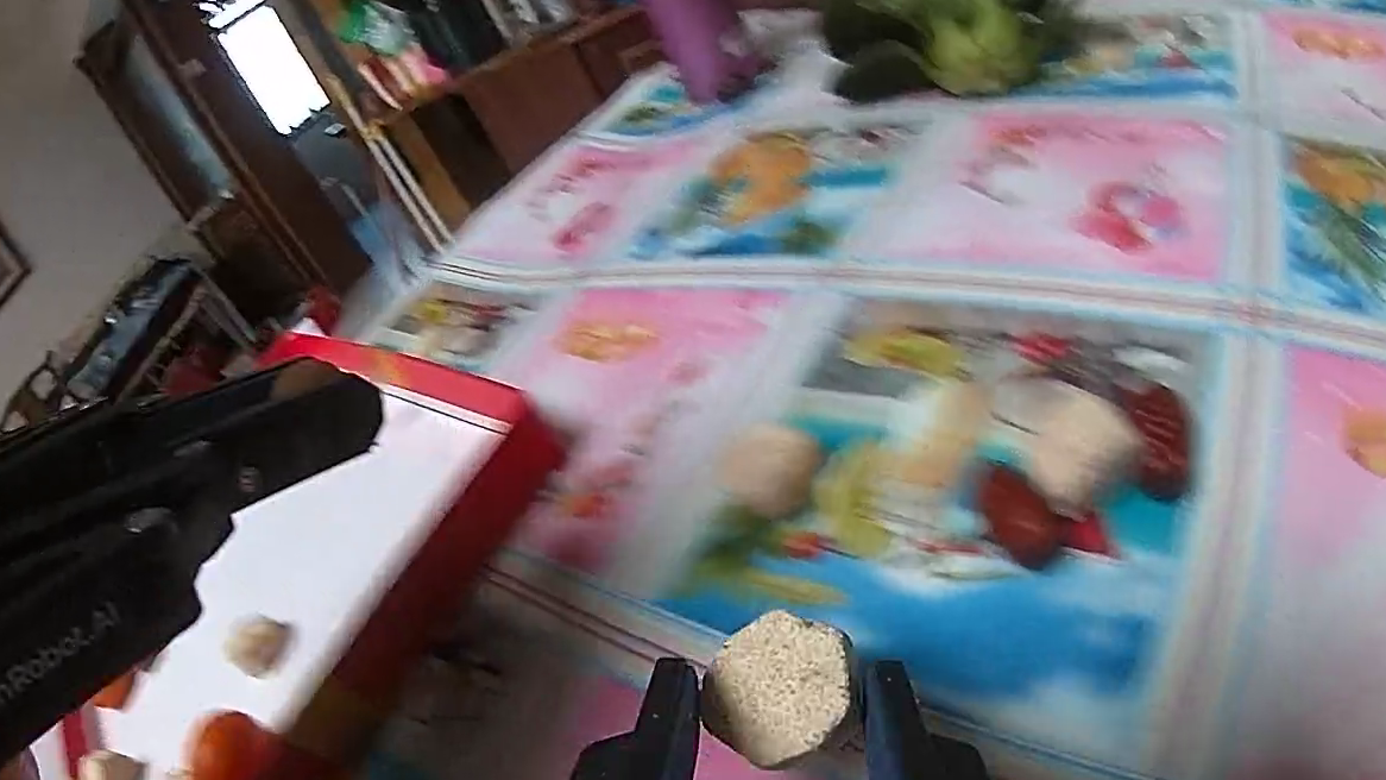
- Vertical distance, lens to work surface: 5.7 inches
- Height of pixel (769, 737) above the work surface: 1.5 inches
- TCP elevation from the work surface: 1.1 inches
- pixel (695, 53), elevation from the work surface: 1.4 inches
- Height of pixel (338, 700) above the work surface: 0.7 inches
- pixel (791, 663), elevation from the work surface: 1.6 inches
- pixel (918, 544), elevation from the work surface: 0.0 inches
